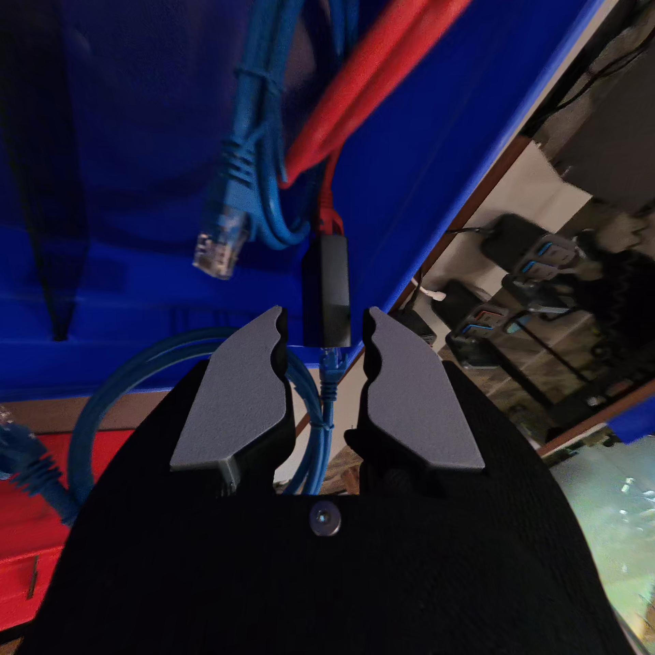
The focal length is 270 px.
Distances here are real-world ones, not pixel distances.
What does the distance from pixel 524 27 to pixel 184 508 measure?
6.98 inches

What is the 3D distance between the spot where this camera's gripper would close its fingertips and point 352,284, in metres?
0.037

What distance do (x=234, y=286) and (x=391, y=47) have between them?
0.525 feet

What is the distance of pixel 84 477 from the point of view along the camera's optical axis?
11.1cm

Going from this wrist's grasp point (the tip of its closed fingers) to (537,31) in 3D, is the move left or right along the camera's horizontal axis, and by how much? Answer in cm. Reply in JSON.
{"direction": "right", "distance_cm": 7.3}

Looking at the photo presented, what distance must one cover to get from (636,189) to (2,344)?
0.464m

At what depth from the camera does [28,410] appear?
0.234 metres

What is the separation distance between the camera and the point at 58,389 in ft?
0.363

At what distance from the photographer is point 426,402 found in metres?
0.078

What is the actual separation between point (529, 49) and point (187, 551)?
172mm

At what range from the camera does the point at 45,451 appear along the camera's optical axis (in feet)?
0.363

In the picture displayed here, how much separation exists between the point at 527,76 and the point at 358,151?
3.32 inches

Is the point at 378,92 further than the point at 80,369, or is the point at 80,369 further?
the point at 80,369

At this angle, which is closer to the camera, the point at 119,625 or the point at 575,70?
the point at 119,625

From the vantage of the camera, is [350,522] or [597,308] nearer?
[350,522]

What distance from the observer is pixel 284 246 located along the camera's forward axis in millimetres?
127

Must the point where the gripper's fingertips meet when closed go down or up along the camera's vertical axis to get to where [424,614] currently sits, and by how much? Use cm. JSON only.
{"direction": "down", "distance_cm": 4.9}

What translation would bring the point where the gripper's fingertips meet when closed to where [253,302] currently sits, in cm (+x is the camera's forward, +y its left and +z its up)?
(4.8, 5.1, 0.9)

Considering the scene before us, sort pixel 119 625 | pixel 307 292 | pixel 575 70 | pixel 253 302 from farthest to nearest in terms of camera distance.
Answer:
pixel 575 70
pixel 253 302
pixel 307 292
pixel 119 625

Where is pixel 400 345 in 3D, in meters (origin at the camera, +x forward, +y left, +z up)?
(0.100, -0.027, -0.007)

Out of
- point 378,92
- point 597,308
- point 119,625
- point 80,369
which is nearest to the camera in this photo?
point 119,625

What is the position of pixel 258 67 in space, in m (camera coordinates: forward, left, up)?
(0.072, 0.018, 0.069)

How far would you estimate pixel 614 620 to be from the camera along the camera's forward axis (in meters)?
0.042

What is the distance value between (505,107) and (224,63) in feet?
0.425

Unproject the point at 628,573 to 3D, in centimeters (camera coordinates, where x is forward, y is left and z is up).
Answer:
(244.5, -267.9, -219.0)

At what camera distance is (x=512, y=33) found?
10.0cm

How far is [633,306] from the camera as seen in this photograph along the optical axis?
137.0cm
